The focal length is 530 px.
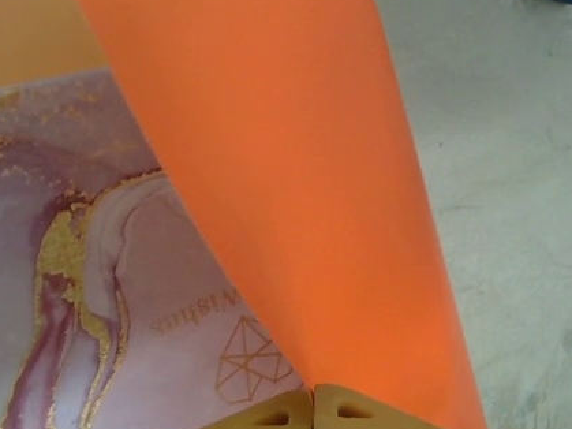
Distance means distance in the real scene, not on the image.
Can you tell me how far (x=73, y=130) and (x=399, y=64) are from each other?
0.618ft

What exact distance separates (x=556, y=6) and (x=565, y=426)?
27.5 centimetres

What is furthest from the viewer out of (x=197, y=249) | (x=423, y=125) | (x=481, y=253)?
(x=481, y=253)

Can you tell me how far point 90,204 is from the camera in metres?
0.120

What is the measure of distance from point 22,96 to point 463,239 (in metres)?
0.234

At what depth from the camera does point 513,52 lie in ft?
1.037

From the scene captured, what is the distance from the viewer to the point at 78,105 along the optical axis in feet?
0.389

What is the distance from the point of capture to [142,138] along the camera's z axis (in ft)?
0.414

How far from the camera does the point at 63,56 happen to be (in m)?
0.183

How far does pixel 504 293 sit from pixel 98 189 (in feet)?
0.833

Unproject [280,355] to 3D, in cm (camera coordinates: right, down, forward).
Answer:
(-0.1, 3.9, 14.7)

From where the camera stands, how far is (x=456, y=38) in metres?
0.289

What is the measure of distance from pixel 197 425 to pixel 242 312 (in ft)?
0.098

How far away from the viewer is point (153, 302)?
127 millimetres

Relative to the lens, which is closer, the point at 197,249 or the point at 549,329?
the point at 197,249

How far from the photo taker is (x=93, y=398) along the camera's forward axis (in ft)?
0.392

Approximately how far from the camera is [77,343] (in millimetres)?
118

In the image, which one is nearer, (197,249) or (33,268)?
(33,268)

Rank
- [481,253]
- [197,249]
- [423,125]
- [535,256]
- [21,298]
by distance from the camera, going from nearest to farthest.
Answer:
[21,298] < [197,249] < [423,125] < [481,253] < [535,256]

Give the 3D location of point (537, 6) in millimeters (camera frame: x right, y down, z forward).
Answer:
(160, -132, 331)

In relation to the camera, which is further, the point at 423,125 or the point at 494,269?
the point at 494,269

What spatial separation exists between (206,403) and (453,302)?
18.3cm

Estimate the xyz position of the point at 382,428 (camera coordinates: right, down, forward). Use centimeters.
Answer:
(1.4, 3.0, 7.4)
